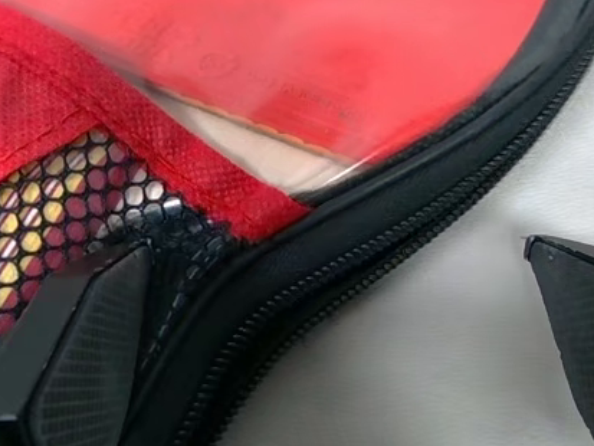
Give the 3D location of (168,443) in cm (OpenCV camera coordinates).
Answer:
(-2.1, 3.6, 9.2)

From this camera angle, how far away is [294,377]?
0.338 ft

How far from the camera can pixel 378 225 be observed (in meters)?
0.099

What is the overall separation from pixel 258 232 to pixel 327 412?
0.036 m

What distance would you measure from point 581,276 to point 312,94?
5.6cm

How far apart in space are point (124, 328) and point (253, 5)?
0.234 ft

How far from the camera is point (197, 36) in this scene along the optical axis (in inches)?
4.57

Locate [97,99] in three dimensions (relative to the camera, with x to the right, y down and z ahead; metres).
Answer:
(-0.038, -0.024, 0.107)

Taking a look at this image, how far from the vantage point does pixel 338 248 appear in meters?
0.098

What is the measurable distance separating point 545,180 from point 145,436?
8.5cm

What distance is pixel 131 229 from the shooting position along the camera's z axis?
3.97 inches

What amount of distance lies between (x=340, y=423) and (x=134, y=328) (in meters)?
0.042

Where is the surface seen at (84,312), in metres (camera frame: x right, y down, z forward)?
(-0.027, 0.011, 0.072)

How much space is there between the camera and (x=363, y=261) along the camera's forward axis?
0.099 m

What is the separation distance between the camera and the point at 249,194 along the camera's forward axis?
9.9cm

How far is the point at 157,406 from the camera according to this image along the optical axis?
0.303 feet

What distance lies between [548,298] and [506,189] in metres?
0.022

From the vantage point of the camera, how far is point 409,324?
10.7 centimetres
